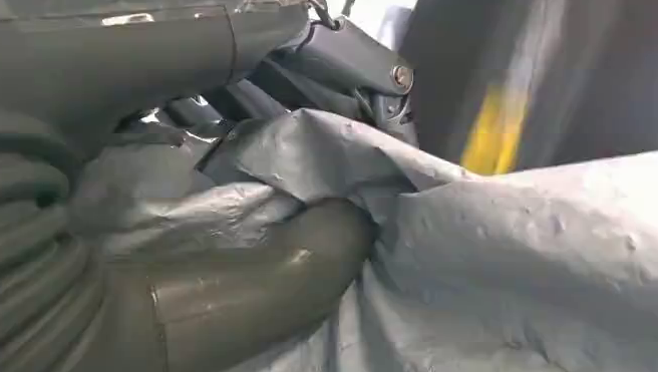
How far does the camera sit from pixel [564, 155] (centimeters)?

19.5 centimeters

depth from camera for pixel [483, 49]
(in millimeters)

207 millimeters

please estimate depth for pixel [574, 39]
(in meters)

0.189 meters

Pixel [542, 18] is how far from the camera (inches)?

7.6 inches

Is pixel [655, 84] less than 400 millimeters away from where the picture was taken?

yes

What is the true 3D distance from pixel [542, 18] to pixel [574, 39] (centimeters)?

1.8 centimeters

